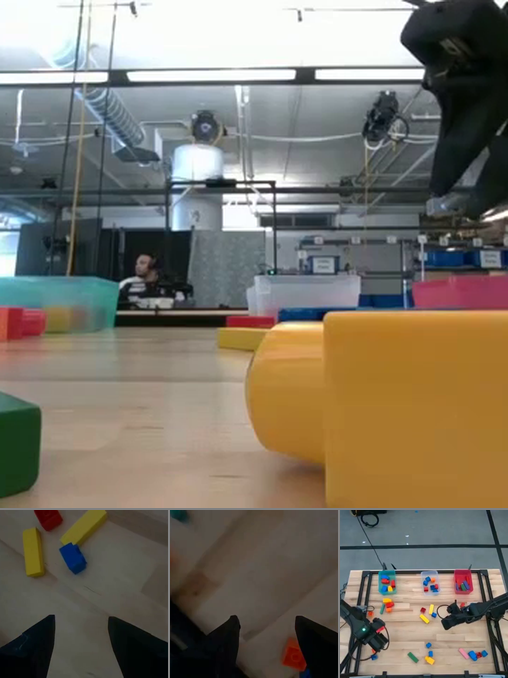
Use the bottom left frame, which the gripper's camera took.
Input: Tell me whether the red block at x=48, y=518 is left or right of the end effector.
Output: I'd say left.
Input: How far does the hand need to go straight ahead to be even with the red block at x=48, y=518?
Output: 15.0 cm along the approach axis.
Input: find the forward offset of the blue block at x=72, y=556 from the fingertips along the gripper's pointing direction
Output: 10.1 cm along the approach axis.
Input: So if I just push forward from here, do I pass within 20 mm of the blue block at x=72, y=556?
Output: no
